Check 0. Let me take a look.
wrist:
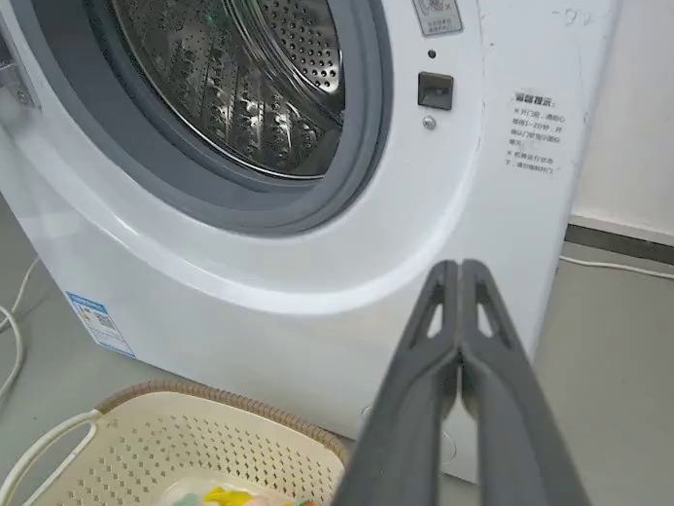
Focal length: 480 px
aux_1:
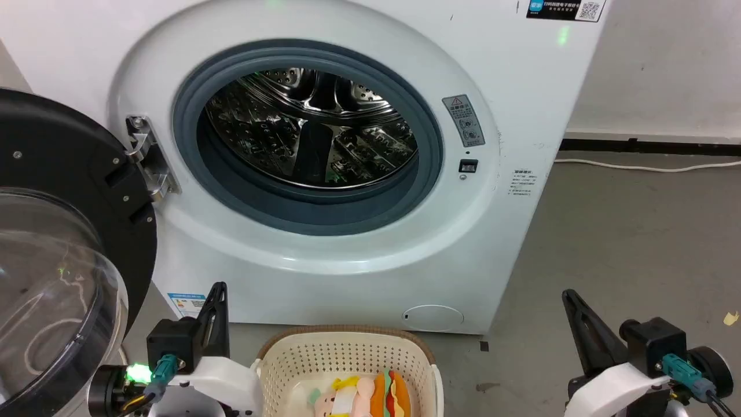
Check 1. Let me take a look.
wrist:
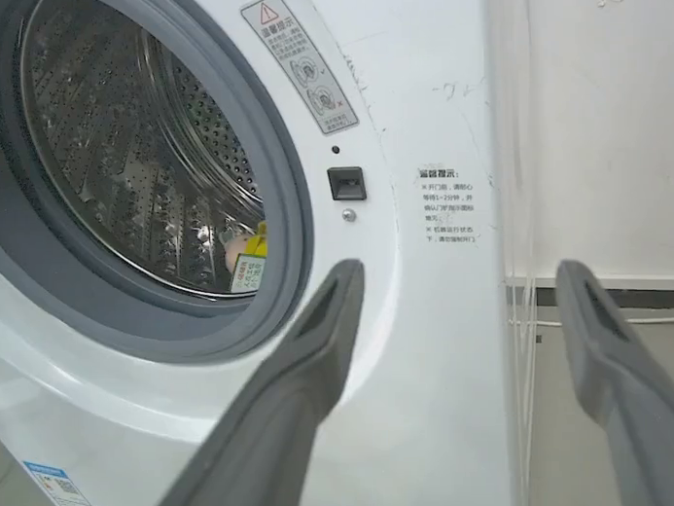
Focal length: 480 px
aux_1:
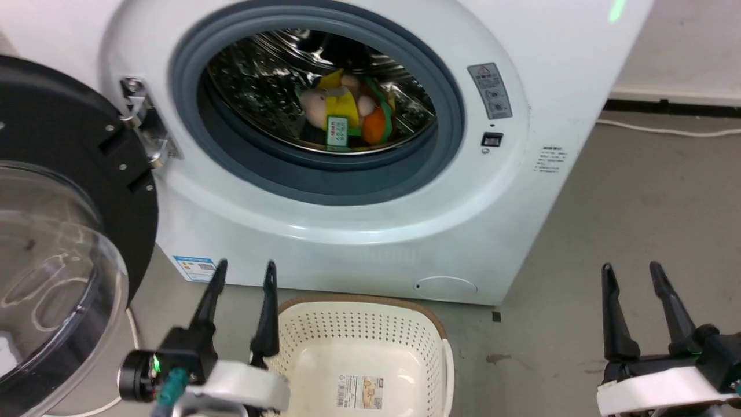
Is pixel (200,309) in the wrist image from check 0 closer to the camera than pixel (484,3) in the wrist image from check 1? No
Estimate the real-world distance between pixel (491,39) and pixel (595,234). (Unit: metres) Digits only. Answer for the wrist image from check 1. 0.659
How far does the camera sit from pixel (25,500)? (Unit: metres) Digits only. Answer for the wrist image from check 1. 0.800
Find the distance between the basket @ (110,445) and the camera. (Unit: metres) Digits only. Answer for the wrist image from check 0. 0.556
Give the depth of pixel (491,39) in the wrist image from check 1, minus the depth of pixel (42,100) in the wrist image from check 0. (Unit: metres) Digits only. -0.290
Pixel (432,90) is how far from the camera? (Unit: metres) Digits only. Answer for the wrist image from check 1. 0.236
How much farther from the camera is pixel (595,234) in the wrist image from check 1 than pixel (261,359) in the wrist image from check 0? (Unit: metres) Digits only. 0.184
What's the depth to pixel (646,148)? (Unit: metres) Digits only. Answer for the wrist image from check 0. 0.691
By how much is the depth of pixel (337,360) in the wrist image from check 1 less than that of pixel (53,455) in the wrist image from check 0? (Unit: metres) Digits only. 0.572
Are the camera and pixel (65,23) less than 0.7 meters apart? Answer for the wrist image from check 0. Yes
